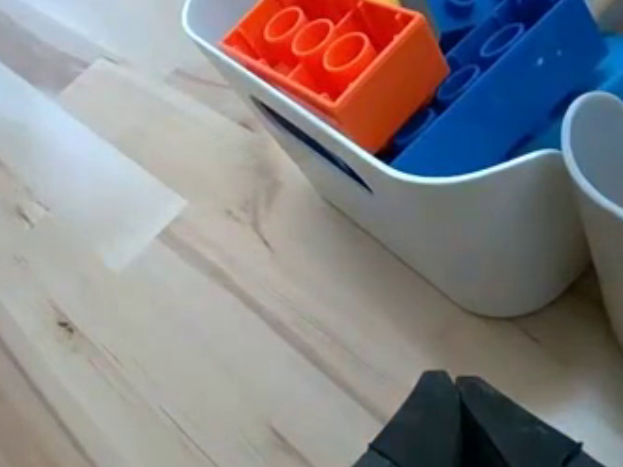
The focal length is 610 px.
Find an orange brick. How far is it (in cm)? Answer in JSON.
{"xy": [337, 46], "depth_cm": 15.4}
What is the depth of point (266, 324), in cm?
22.6
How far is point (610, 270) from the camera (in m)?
0.144
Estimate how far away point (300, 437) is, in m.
0.200
